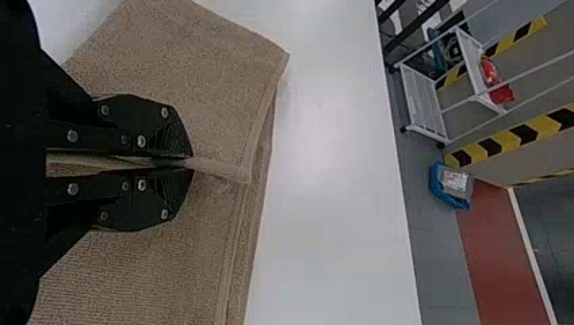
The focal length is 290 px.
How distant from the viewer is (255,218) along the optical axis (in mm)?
284

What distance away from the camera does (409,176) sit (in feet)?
5.936

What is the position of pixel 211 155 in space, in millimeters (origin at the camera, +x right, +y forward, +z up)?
(-73, 271, 6)

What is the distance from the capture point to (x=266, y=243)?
29.1 cm

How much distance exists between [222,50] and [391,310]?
0.359 m

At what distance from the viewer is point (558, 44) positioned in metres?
1.653

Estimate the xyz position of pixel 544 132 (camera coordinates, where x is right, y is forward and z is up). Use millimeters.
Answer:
(1420, 1632, 164)

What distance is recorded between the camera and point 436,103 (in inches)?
86.79

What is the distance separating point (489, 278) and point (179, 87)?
222.5cm

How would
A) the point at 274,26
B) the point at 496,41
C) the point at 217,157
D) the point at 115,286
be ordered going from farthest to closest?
the point at 496,41
the point at 274,26
the point at 217,157
the point at 115,286

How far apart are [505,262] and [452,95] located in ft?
4.042

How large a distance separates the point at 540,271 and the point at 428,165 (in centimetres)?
131.3

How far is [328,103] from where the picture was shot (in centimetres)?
42.0

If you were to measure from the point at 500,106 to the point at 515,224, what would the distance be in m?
1.149

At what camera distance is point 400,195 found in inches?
16.61

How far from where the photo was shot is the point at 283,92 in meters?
0.382

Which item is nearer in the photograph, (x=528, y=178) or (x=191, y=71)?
(x=191, y=71)

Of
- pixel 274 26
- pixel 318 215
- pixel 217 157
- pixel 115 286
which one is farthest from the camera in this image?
pixel 274 26

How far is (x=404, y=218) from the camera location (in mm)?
408

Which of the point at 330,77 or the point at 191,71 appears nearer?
the point at 191,71

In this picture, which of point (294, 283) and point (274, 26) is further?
point (274, 26)

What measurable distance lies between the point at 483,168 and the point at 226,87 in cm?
227.1

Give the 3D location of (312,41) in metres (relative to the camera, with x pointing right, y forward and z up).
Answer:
(0.032, 0.461, 0.188)
